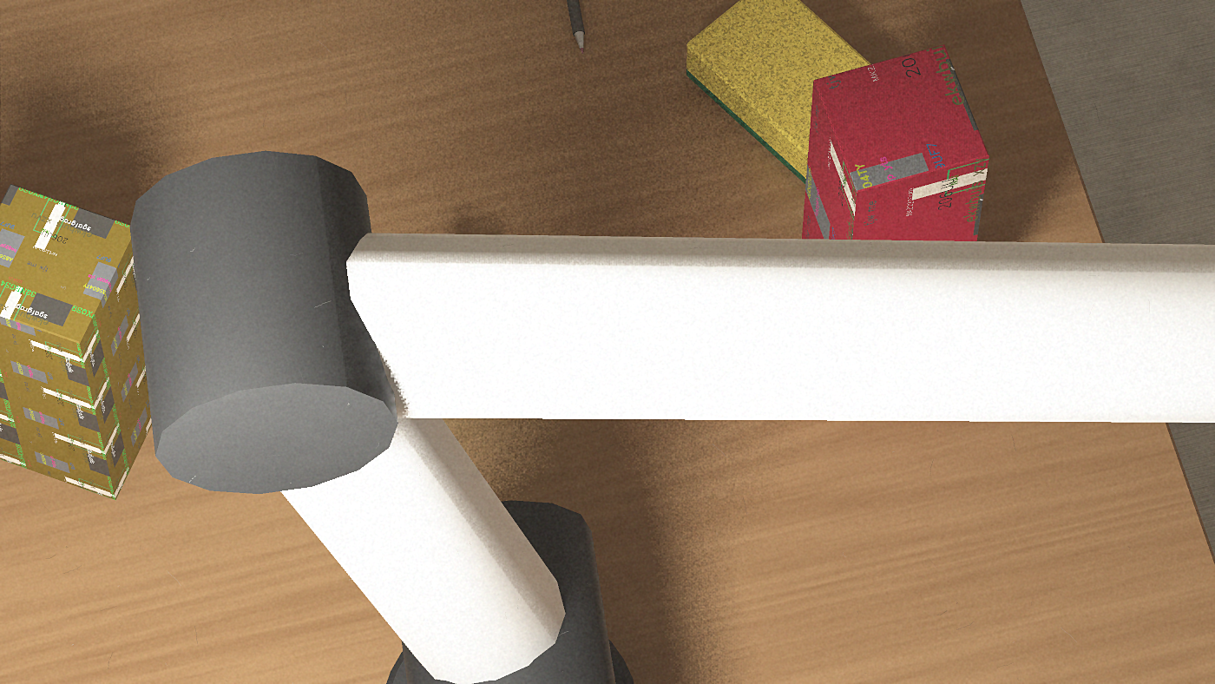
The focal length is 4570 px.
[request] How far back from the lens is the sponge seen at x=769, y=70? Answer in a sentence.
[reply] The distance from the camera to the sponge seen at x=769, y=70 comes out to 2.6 m.
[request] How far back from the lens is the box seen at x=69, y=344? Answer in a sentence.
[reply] The distance from the camera to the box seen at x=69, y=344 comes out to 2.4 m.
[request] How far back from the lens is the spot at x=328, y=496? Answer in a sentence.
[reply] The distance from the camera to the spot at x=328, y=496 comes out to 2.1 m.
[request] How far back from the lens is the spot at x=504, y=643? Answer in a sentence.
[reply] The distance from the camera to the spot at x=504, y=643 comes out to 2.3 m.
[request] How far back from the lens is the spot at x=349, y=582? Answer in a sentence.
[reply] The distance from the camera to the spot at x=349, y=582 comes out to 2.5 m.
